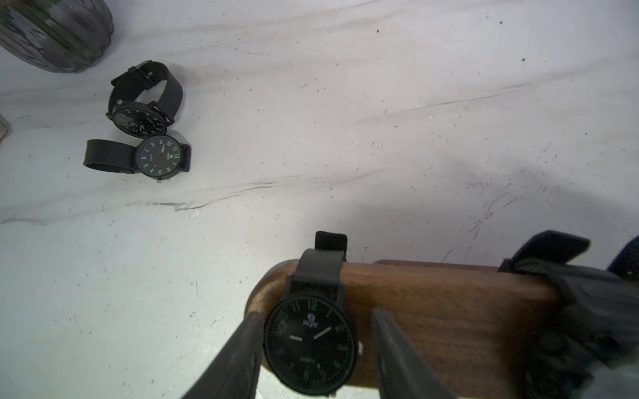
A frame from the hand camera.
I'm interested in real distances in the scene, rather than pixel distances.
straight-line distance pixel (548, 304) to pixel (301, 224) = 15.1 centimetres
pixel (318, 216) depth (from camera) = 19.6 centimetres
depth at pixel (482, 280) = 10.0 centimetres
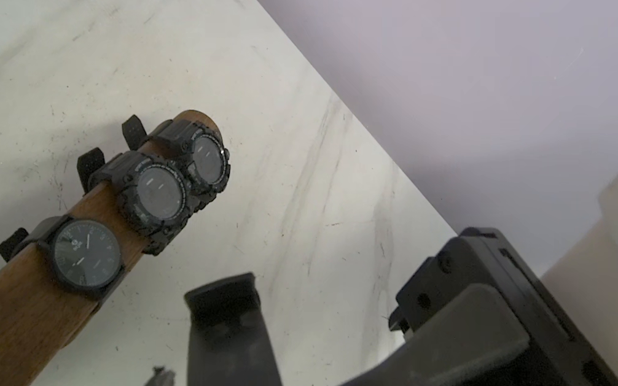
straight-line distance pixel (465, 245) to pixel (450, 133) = 58.2 centimetres
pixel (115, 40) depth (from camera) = 47.0 centimetres
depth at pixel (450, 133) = 69.3 centimetres
